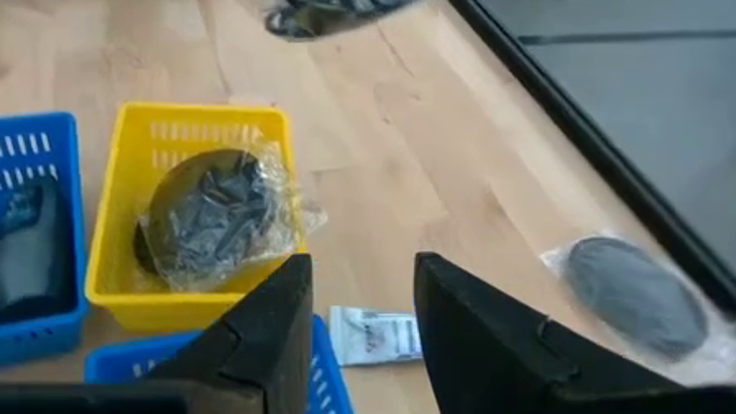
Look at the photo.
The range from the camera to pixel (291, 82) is 48.3 centimetres.
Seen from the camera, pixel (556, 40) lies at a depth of 253.2 centimetres.
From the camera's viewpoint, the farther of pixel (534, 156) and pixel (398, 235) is pixel (534, 156).
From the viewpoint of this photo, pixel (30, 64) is 42.2 centimetres away.
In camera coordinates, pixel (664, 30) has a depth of 285.2 centimetres.
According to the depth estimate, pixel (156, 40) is 48.2 centimetres from the camera.
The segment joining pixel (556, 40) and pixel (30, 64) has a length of 249.0 centimetres.
